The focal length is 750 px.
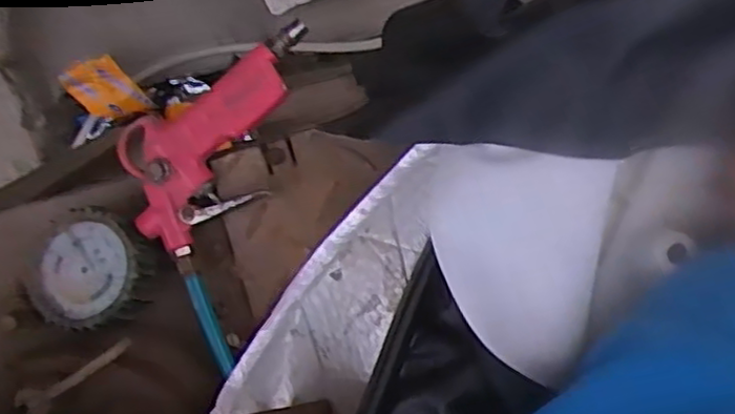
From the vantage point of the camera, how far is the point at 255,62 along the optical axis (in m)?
0.427

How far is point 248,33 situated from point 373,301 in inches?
24.54

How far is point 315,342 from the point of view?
0.440m

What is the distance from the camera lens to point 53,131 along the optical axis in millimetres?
988

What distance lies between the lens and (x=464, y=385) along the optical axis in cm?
34.8

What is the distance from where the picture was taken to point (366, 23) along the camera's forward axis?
93.0cm

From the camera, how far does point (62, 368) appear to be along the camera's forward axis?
0.419 meters

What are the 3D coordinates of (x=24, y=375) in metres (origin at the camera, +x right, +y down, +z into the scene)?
(-0.182, 0.089, 0.398)

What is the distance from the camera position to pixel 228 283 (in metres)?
0.452

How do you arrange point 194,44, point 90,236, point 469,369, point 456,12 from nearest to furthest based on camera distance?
point 469,369 < point 456,12 < point 90,236 < point 194,44

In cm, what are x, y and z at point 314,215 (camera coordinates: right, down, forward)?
(-3.1, 0.5, 43.9)

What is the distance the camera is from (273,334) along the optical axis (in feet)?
1.438

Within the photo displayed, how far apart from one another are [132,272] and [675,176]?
0.289 meters

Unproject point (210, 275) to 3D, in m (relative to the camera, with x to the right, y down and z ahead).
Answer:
(-0.094, 0.041, 0.447)

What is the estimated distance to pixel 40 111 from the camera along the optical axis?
3.203 feet

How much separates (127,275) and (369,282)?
13.4 cm

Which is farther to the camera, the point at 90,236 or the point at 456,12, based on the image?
the point at 90,236

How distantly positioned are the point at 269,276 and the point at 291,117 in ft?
1.944

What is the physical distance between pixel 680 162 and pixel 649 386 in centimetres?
12.1

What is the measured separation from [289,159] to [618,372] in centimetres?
21.9

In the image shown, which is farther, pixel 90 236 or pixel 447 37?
pixel 90 236

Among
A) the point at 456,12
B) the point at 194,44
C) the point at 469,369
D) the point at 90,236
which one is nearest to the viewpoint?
the point at 469,369

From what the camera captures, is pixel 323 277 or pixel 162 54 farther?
pixel 162 54
